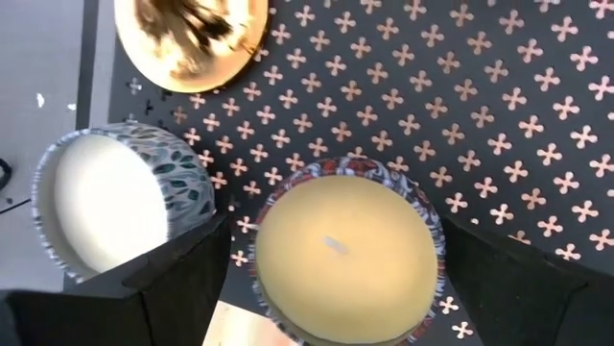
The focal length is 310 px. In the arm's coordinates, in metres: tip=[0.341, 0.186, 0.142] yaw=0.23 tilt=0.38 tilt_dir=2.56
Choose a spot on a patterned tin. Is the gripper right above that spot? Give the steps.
Patterned tin: at (335, 255)
Where the gripper would land: (338, 230)
Error right in the picture ~ 0.002 m
Error up in the picture ~ -0.004 m
Picture right, in the arm's axes = (cos(yaw), sin(yaw)) = (cos(0.23), sin(0.23)) = (0.974, 0.228)
Picture up, in the arm's axes = (-sin(yaw), cos(yaw)) = (-0.228, 0.974)
Move = error right * picture right + error up * picture up = 0.002 * (0.974, 0.228) + (-0.004) * (-0.228, 0.974) = (0.003, -0.003) m
New position = tip + move = (0.341, 0.186) + (0.003, -0.003) = (0.344, 0.183) m
Distance to move = sqrt(0.003**2 + (-0.003)**2) = 0.004 m
Lined up (within 0.02 m)? 0.004 < 0.02, so yes
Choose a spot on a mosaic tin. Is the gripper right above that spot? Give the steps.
Mosaic tin: at (96, 196)
Where the gripper would land: (338, 230)
Error right in the picture ~ -0.086 m
Error up in the picture ~ 0.012 m
Picture right, in the arm's axes = (cos(yaw), sin(yaw)) = (cos(0.23), sin(0.23)) = (0.974, 0.228)
Picture up, in the arm's axes = (-sin(yaw), cos(yaw)) = (-0.228, 0.974)
Move = error right * picture right + error up * picture up = -0.086 * (0.974, 0.228) + 0.012 * (-0.228, 0.974) = (-0.086, -0.008) m
New position = tip + move = (0.341, 0.186) + (-0.086, -0.008) = (0.255, 0.178) m
Distance to move = sqrt((-0.086)**2 + (-0.008)**2) = 0.086 m
Lined up (within 0.02 m)? 0.086 >= 0.02, so no
